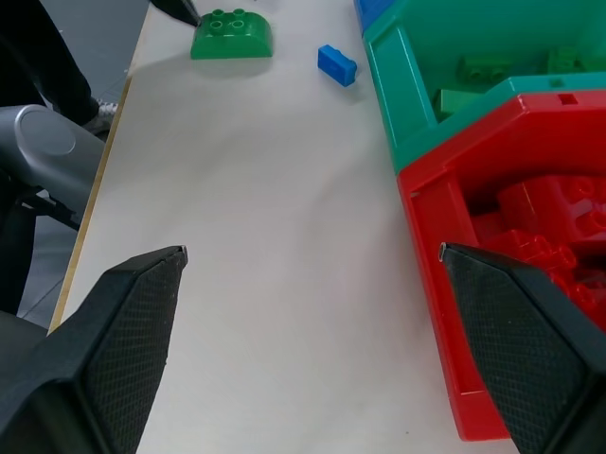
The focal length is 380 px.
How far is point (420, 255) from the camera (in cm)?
16.3
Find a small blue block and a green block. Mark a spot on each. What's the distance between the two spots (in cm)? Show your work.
Small blue block: at (342, 68), depth: about 26.3 cm
Green block: at (239, 33), depth: about 28.0 cm
Difference in the image plane: about 8.3 cm
Depth difference = 28.0 - 26.3 = 1.7 cm
Distance = sqrt(difference in the image plane^2 + depth difference^2) = sqrt(8.3^2 + 1.7^2) = 8.5 cm
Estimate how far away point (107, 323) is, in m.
0.06
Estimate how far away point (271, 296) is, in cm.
19.2
